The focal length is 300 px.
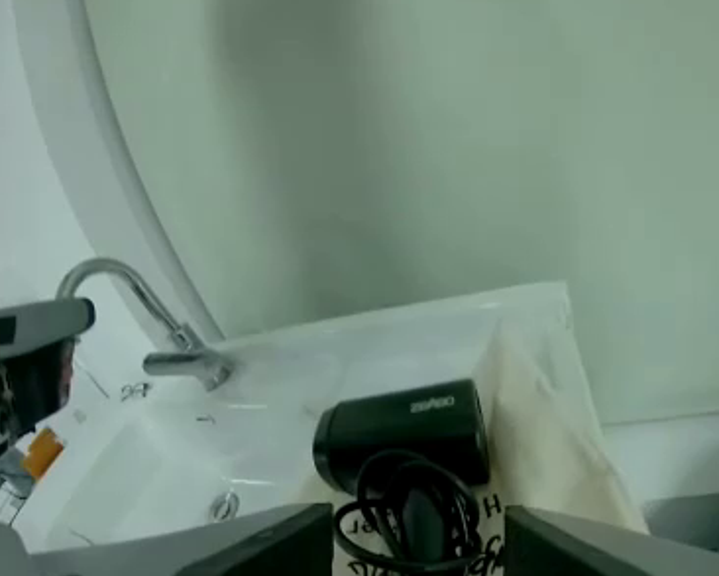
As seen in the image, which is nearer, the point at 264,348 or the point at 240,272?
the point at 264,348

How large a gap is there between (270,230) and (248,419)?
12.53 inches

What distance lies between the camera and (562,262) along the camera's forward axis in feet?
1.182

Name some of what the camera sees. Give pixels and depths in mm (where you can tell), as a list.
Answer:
- cream bag (570, 433): 132 mm
- hair dryer (403, 441)

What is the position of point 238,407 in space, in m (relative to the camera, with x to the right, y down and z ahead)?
(-0.186, 0.169, 0.416)

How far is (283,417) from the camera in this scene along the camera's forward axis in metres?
0.364

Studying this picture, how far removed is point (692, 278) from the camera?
272mm

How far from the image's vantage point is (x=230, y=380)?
0.460 m

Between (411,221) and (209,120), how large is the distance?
38.9 centimetres

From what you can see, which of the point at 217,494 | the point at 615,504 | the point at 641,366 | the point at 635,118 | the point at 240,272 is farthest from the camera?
the point at 240,272

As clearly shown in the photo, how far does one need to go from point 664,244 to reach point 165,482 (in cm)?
96.7

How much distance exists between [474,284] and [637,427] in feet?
1.518

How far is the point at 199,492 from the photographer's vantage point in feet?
1.495

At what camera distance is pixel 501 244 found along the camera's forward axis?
392mm

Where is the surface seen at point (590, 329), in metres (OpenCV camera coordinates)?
(0.357, 0.048, 0.375)

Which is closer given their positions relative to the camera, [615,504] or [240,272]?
[615,504]

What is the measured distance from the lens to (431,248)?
43.9 centimetres

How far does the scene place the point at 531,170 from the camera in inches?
13.23
